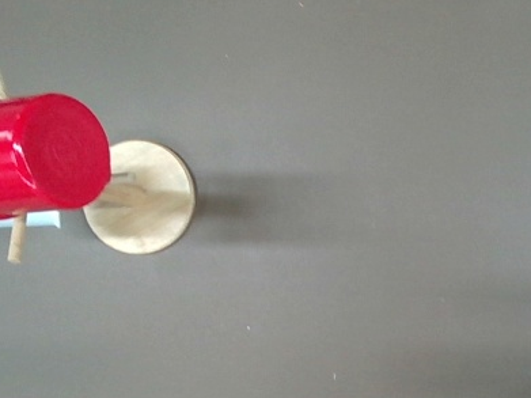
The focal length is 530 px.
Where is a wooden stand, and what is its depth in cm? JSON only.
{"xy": [143, 212], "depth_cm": 57.5}
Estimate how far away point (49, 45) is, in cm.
58.3
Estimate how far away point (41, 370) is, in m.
0.599
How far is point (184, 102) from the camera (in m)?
0.577
